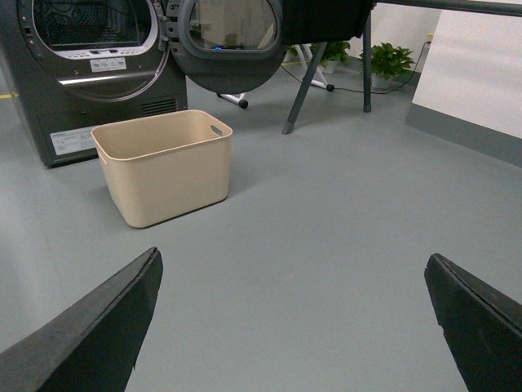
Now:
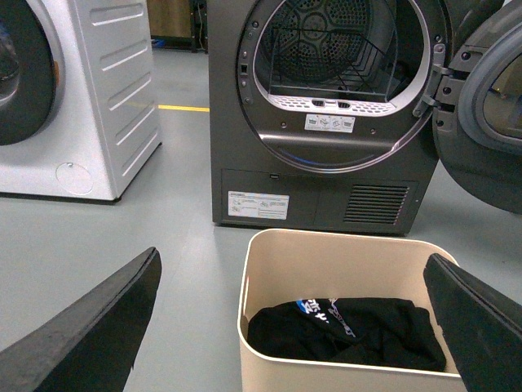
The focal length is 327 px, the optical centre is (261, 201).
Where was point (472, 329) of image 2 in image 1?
on the gripper
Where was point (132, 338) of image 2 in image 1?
on the gripper
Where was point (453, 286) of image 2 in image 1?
on the gripper
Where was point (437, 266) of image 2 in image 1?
on the gripper
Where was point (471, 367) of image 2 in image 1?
on the gripper
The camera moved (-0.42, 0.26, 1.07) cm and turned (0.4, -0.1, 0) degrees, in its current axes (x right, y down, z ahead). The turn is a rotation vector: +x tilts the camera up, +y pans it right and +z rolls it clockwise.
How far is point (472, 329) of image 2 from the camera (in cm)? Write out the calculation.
In image 1: it moves with the camera, so can't triangulate
Estimated depth ~ 7.9 cm
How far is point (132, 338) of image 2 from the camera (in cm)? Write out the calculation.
In image 1: it moves with the camera, so can't triangulate
Estimated depth ~ 8.3 cm
